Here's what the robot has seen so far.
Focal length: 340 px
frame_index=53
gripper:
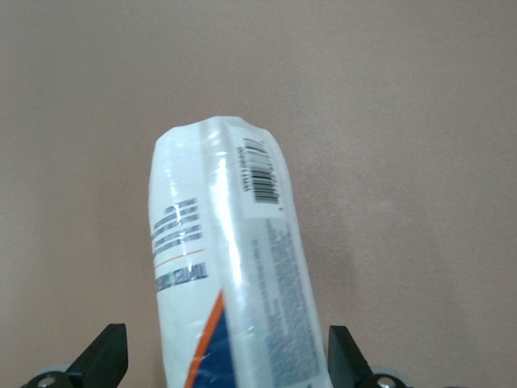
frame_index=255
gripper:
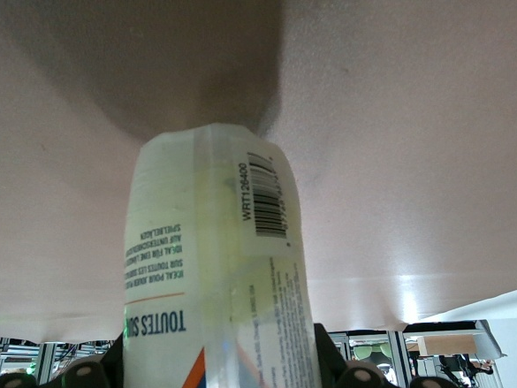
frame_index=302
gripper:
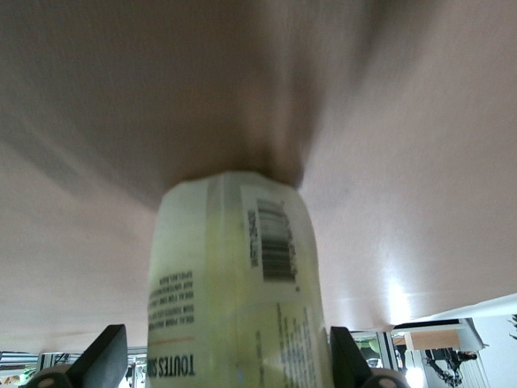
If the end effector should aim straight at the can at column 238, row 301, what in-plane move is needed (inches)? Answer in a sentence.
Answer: Pointing the fingers straight at the can at column 238, row 301 calls for a shift of 0.3 in to the right and 1.5 in up.
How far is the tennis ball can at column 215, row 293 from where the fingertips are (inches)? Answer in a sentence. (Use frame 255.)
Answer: The distance from the fingertips to the tennis ball can at column 215, row 293 is 2.7 in.
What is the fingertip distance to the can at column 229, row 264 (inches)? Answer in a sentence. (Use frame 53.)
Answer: The distance separating the can at column 229, row 264 from the fingertips is 2.1 in.
